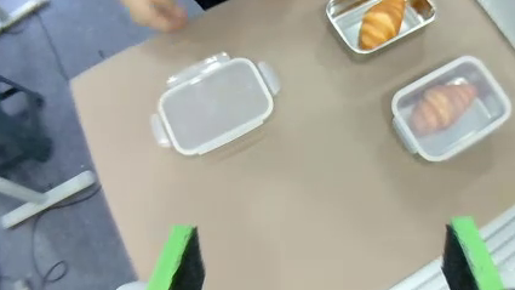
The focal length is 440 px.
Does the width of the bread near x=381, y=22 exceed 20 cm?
No.

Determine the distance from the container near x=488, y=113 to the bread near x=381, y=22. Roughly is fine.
Around 25 cm.

